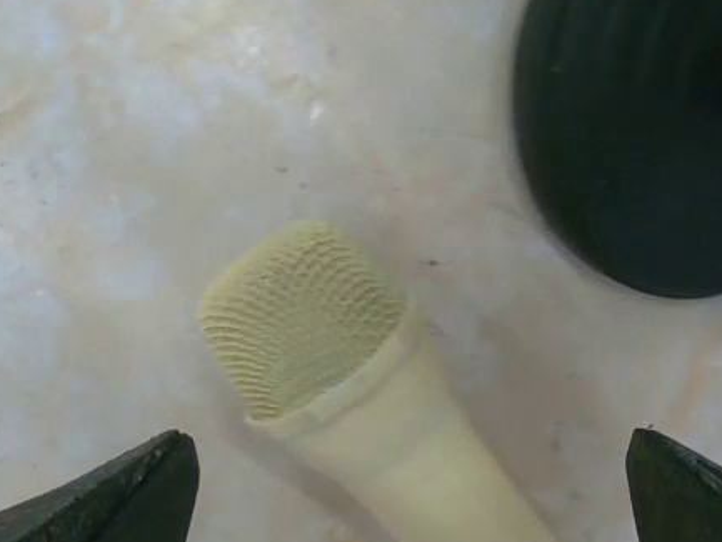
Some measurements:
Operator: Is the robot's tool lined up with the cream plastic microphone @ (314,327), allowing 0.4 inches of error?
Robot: no
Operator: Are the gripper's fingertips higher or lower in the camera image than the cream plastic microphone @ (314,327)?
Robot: lower
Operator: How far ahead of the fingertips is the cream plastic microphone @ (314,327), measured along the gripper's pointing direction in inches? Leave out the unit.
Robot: 0.9
